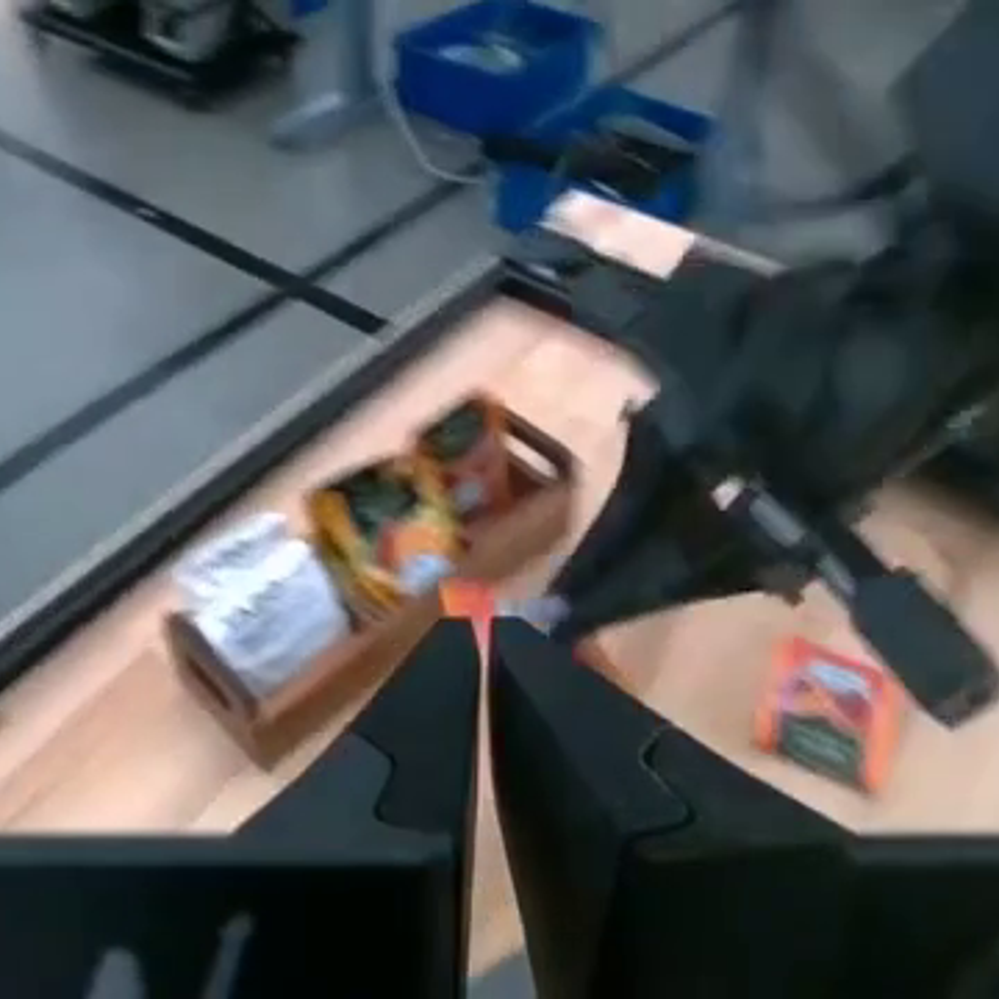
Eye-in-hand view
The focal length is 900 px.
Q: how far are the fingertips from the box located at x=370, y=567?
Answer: 37.8 centimetres
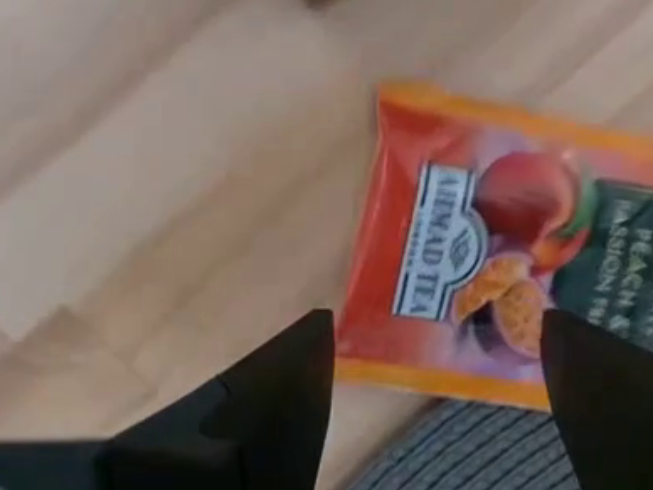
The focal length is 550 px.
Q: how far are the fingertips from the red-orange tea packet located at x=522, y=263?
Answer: 2.6 centimetres
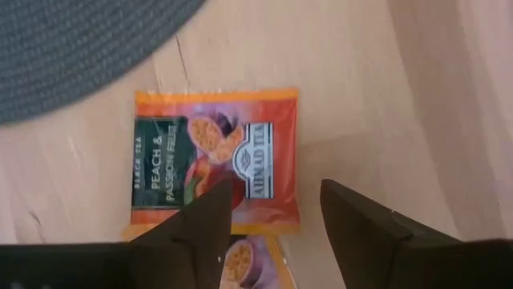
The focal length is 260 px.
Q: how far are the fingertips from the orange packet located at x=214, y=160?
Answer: 3.3 centimetres
